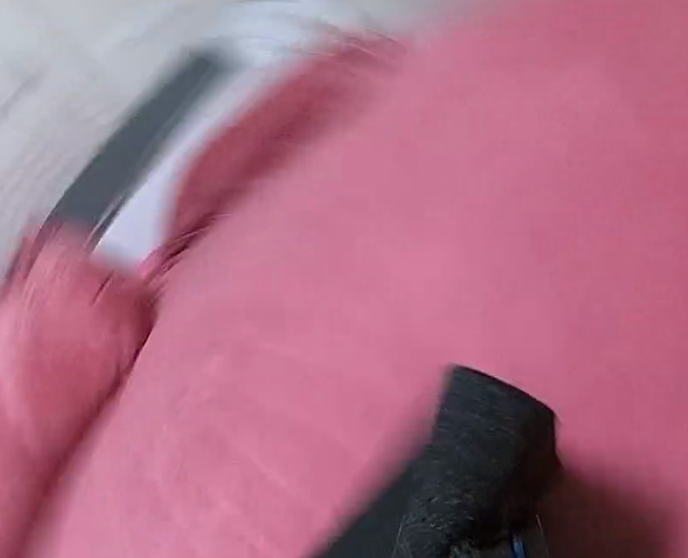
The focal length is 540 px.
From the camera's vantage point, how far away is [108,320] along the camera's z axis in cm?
102.5

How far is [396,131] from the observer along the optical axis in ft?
2.16

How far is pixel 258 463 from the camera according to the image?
16.64 inches

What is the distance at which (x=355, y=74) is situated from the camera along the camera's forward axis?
104.9 centimetres

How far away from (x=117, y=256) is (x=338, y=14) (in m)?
1.33

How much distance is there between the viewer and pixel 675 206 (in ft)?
0.86

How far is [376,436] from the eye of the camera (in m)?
0.33

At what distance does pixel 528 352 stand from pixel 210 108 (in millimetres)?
1885

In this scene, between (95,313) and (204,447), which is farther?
(95,313)

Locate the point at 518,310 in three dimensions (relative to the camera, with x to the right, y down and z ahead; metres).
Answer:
(0.103, 0.018, 0.303)

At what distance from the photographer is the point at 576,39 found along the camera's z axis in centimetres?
48.2

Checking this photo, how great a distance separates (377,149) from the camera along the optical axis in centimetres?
66.2

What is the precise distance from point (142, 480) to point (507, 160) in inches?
22.78

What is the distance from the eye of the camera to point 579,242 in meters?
0.30

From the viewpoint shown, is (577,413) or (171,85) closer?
(577,413)

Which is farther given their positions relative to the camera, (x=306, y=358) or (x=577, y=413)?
(x=306, y=358)

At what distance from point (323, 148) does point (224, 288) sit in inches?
10.93

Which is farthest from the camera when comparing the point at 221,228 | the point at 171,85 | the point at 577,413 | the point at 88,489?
the point at 171,85

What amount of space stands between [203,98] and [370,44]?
3.133 ft

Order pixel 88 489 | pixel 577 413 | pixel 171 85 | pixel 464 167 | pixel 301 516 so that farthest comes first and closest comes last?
pixel 171 85 → pixel 88 489 → pixel 464 167 → pixel 301 516 → pixel 577 413

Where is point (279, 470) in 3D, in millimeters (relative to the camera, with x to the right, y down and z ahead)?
(-54, 146, 392)

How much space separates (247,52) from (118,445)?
163.4 centimetres

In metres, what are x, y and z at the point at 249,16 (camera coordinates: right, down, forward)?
(-0.431, -1.075, 1.969)
